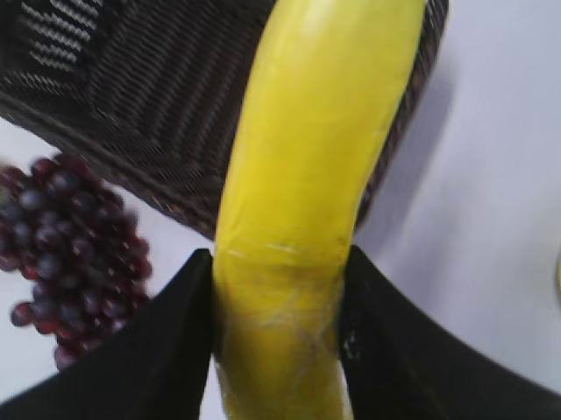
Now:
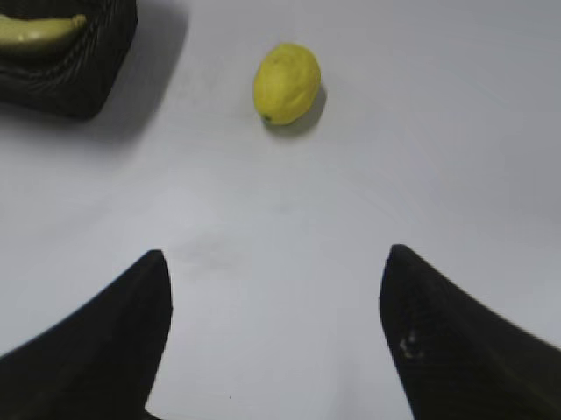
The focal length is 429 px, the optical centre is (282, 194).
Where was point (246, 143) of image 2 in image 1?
[537, 327]
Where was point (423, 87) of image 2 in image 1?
out of view
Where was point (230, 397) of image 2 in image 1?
out of view
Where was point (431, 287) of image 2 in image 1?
on the gripper
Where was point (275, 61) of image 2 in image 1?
out of view
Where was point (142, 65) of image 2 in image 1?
[386, 164]
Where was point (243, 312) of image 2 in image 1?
out of view
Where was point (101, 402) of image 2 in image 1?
on the gripper
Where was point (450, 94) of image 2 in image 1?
out of view
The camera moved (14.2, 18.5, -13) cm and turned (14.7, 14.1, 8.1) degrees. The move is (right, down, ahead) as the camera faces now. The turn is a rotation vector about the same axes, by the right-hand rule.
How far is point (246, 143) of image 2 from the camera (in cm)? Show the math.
Same point in image 1: (537, 327)
Lens distortion: small
Without the rotation = (537, 327) rotated by (-14.7, -14.1, -8.1) degrees = (451, 405)
Shift in y = 405 - 143 = 262 px
Pixels from centre = 405 - 194 = 211 px
Depth = (focal length * move down - pixels from centre * move ahead) / shift = (429 * 18.5 - 211 * (-13)) / 262 = (7936.5 - (-2743)) / 262 = 10679.5 / 262 = 40.8 cm
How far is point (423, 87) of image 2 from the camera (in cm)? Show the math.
Same point in image 1: out of view, so can't triangulate
Depth by eye ~ 42.1 cm
